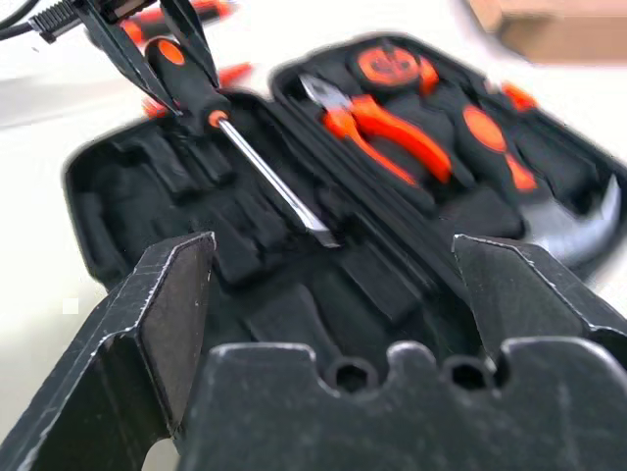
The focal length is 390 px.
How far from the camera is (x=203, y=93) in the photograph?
218 millimetres

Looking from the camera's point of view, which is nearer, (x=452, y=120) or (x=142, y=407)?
(x=142, y=407)

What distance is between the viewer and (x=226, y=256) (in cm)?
20.4

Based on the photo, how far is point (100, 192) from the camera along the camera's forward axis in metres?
0.24

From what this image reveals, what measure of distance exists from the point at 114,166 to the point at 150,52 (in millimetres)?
79

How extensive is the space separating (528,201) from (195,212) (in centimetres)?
19.8

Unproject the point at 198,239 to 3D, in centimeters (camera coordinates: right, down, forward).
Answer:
(-2.6, 0.1, 8.9)

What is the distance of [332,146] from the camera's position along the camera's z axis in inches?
9.67

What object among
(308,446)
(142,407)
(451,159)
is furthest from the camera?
(451,159)

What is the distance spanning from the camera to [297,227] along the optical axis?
218mm

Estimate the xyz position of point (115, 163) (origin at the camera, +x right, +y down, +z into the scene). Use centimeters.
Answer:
(-13.1, -4.7, 25.9)

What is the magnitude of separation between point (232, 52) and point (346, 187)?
0.714 ft

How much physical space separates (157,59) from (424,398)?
0.24m

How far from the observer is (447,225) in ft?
0.70

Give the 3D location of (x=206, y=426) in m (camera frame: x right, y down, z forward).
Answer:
(-0.011, 0.021, 0.042)

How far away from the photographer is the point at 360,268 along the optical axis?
0.21 metres

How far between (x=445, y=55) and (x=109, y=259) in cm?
28.6

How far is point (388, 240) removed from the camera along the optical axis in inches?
8.26

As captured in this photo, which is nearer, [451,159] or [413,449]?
[413,449]

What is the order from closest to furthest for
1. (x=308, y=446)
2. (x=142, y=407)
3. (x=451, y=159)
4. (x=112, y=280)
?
1. (x=308, y=446)
2. (x=142, y=407)
3. (x=112, y=280)
4. (x=451, y=159)

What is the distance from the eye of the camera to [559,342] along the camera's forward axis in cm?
5.2

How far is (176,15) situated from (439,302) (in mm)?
213

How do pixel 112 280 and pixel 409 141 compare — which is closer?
pixel 112 280
